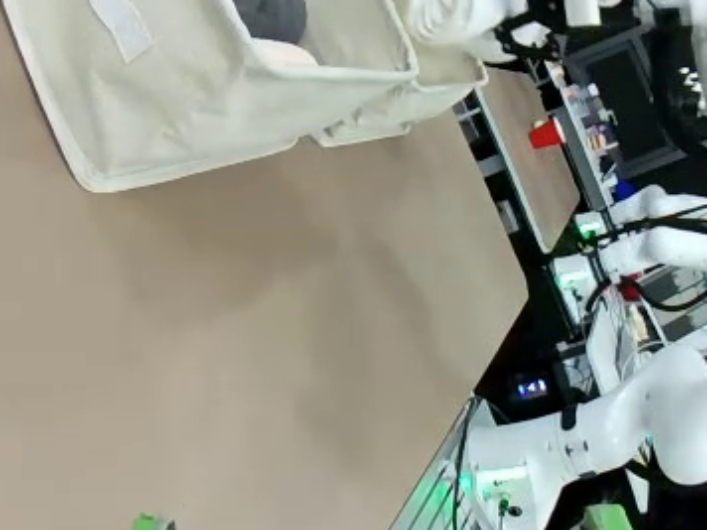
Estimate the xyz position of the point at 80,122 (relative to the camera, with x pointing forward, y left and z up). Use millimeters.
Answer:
(388, 156, 84)

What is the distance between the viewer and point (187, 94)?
364mm

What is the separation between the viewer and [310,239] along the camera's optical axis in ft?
2.002

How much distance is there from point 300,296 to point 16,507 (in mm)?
311

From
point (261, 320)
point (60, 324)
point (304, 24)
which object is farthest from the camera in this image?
point (304, 24)

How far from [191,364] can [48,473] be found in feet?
0.431

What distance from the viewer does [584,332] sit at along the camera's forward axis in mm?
2034

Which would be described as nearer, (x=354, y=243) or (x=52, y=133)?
(x=52, y=133)

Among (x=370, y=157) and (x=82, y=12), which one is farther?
(x=370, y=157)

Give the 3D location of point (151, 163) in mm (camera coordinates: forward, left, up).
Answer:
(420, 121, 62)

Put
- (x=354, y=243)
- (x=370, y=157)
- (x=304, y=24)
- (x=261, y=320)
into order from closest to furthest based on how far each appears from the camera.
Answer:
1. (x=261, y=320)
2. (x=304, y=24)
3. (x=354, y=243)
4. (x=370, y=157)

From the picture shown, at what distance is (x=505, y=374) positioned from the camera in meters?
2.561

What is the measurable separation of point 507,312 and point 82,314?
778 millimetres

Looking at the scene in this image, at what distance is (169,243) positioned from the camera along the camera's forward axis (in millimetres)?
448

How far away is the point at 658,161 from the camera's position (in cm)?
408.1

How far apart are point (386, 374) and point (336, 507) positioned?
168mm

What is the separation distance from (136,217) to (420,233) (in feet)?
1.521

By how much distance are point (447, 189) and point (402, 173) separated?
0.514 feet

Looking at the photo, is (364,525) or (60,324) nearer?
(60,324)

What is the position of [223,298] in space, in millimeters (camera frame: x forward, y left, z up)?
(475, 87, -22)

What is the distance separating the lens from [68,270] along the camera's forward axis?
1.200 feet

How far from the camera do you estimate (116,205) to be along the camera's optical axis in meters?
0.416

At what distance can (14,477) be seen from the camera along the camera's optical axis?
0.289 metres
